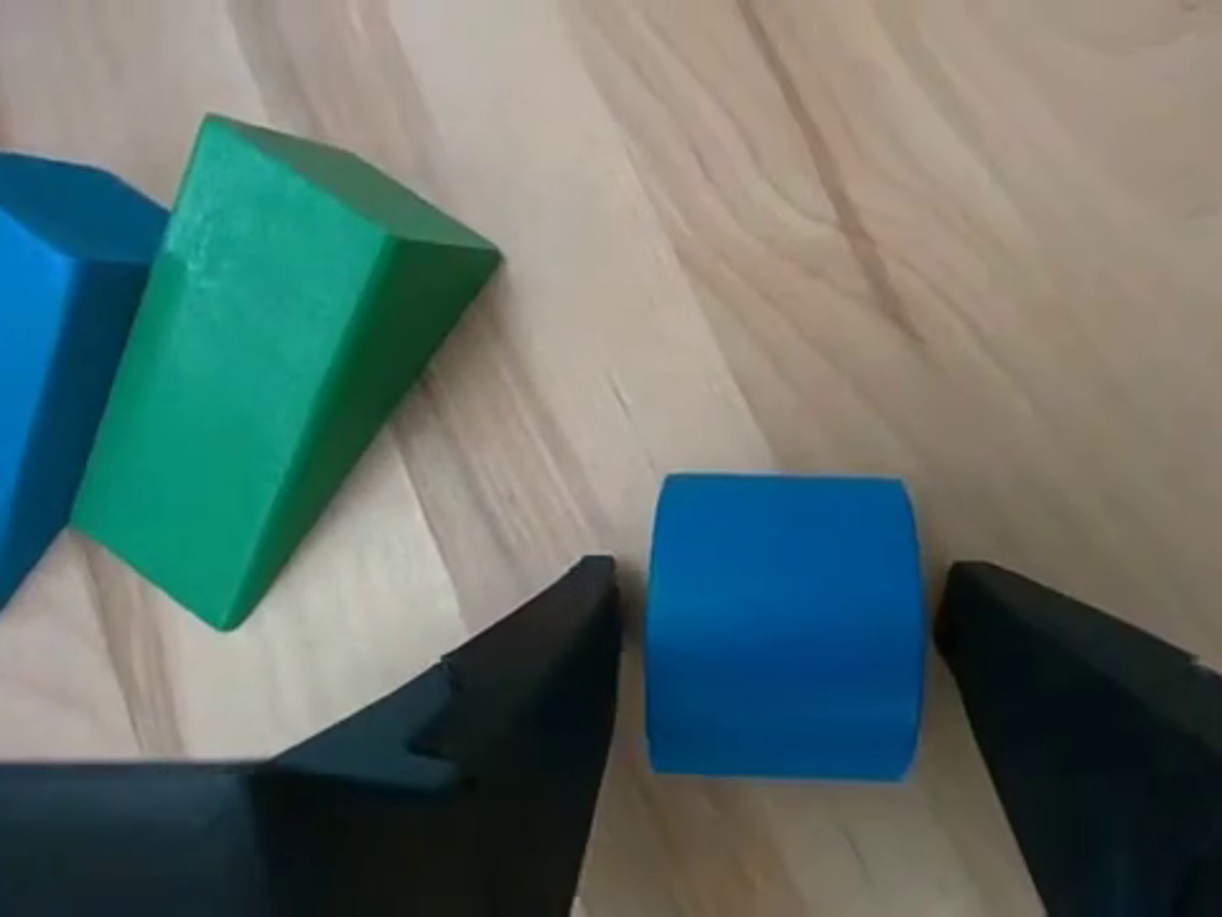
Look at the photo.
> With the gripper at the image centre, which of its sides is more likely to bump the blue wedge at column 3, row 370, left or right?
left
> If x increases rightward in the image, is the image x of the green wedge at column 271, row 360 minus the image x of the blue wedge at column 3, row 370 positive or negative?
positive
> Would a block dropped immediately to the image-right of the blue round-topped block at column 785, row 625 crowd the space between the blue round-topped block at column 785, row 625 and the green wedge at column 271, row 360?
no
